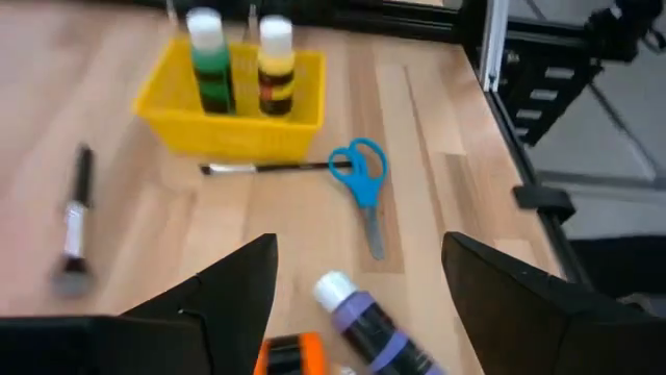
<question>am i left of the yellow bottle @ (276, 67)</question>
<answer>No</answer>
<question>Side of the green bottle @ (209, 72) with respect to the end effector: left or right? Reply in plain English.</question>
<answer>Compared with the jaws, the green bottle @ (209, 72) is off to the left.</answer>
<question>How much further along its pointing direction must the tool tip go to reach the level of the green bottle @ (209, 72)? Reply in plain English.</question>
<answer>To be level with the green bottle @ (209, 72), the gripper must still advance 0.218 meters.</answer>
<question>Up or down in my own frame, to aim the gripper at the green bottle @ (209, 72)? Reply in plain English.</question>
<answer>In gripper coordinates, the vertical direction toward the green bottle @ (209, 72) is up.</answer>
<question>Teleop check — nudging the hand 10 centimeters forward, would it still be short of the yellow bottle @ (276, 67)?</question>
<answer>Yes</answer>
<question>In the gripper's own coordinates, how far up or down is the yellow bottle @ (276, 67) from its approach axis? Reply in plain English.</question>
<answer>For the arm to point straight at the yellow bottle @ (276, 67), its up/down shift in the gripper frame is 0.057 meters up.</answer>
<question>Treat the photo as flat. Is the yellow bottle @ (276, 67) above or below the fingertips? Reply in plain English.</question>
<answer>In the photo, the yellow bottle @ (276, 67) is above the fingertips.</answer>
